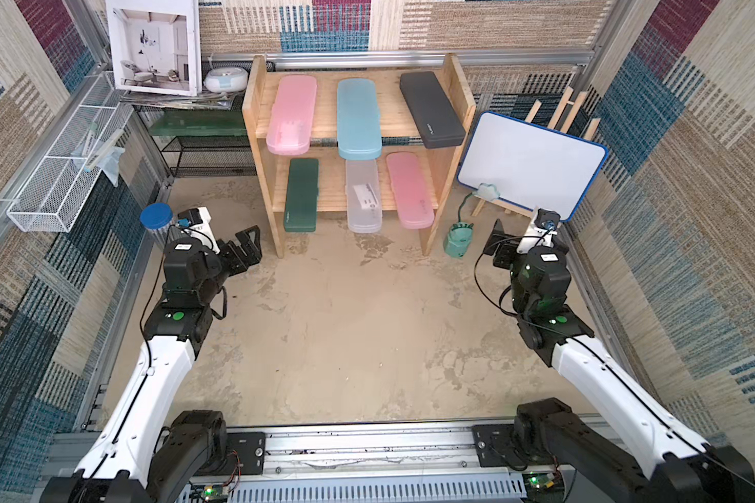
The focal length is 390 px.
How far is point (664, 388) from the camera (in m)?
0.807
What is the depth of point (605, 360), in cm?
53.2
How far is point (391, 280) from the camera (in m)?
1.005
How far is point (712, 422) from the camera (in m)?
0.702
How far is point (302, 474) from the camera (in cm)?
73.4
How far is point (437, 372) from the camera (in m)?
0.854
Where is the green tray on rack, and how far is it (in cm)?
(171, 122), 101.5 cm
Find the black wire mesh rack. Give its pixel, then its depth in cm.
(185, 156), 120.0 cm
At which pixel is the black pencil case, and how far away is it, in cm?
(438, 125), 66.8 cm
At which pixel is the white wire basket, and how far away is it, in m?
(52, 198), 0.719 m
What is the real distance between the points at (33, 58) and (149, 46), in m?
0.207
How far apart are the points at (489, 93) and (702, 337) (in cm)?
70.5
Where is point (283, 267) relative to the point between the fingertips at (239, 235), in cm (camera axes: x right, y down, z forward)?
6.1, 9.9, 21.0
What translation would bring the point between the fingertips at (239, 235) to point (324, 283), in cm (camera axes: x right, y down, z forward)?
17.1, 13.6, 18.6
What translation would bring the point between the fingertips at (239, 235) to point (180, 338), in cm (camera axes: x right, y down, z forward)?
-1.6, 12.5, -26.4
